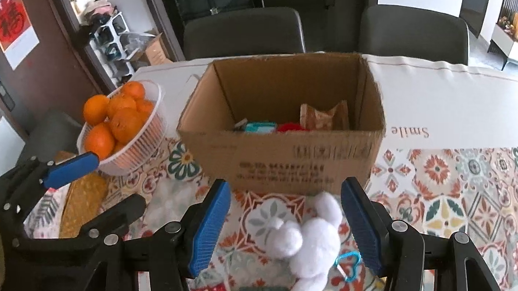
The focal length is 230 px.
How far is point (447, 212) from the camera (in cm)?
27.3
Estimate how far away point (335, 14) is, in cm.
149.2
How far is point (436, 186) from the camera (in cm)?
30.5
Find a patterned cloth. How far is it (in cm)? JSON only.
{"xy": [471, 188], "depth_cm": 28.5}
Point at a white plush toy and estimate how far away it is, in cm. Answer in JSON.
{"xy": [310, 246], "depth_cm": 23.6}
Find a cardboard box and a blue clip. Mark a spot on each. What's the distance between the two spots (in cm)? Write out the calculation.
Cardboard box: at (255, 88), depth ≈ 36.9 cm
Blue clip: at (349, 254), depth ≈ 25.8 cm
Offset in the image plane ≈ 26.9 cm
Depth offset = 36.9 − 25.8 = 11.1 cm
Straight-line distance = √(offset in the image plane² + depth offset²) = √(26.9² + 11.1²) = 29.1 cm
